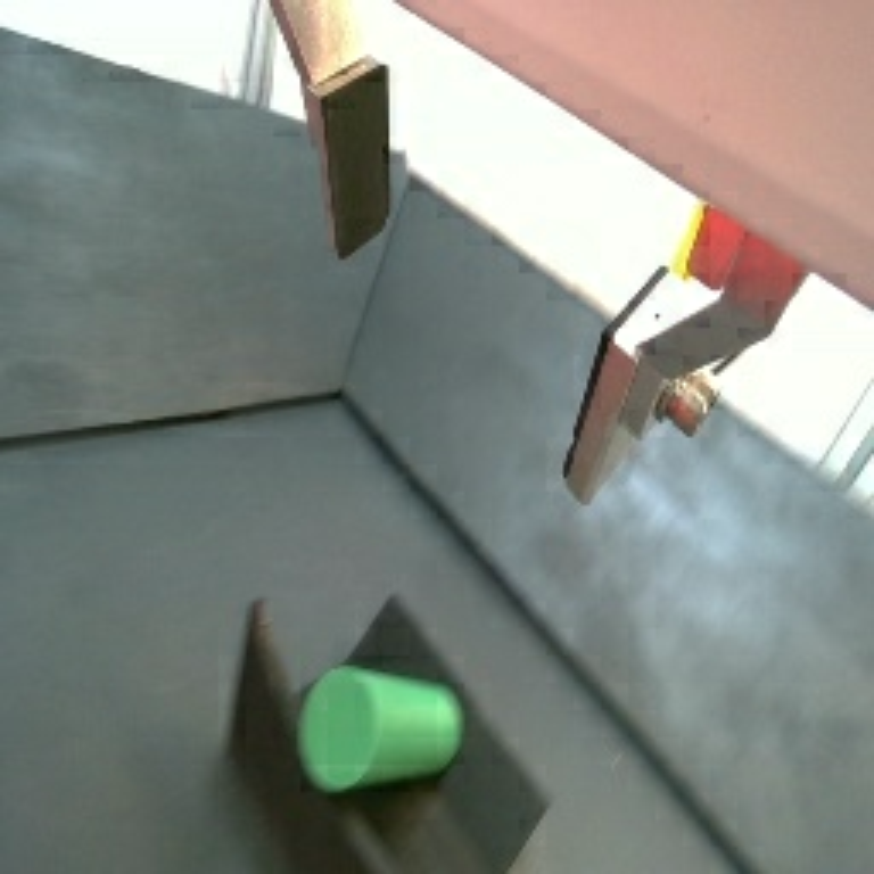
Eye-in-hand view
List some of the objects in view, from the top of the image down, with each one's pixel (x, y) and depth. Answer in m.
- dark gray open box: [206, 411]; 0.424 m
- green cup: [360, 725]; 0.196 m

